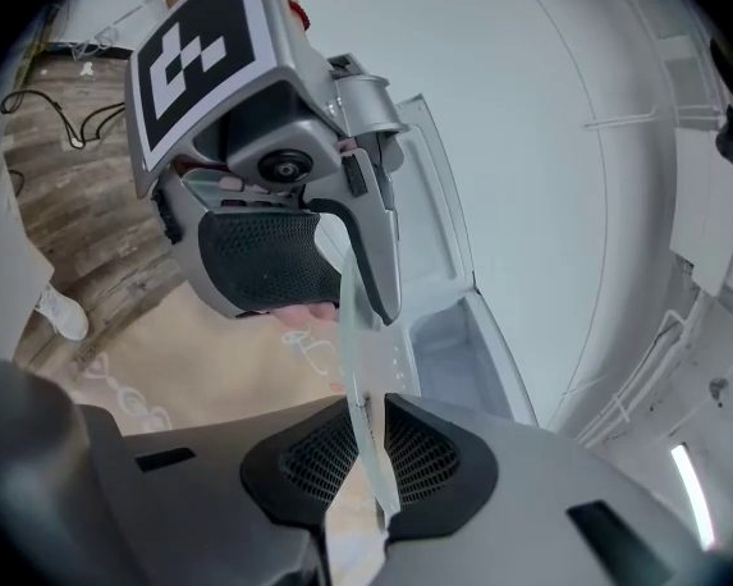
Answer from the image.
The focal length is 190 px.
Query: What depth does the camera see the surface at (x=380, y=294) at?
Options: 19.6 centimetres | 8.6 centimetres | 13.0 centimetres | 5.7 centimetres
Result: 13.0 centimetres
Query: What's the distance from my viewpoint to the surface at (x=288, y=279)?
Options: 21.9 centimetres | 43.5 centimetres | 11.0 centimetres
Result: 11.0 centimetres
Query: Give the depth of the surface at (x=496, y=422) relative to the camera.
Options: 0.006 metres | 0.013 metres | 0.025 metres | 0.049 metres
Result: 0.049 metres
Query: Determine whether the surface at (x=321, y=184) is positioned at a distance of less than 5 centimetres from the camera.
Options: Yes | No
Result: No
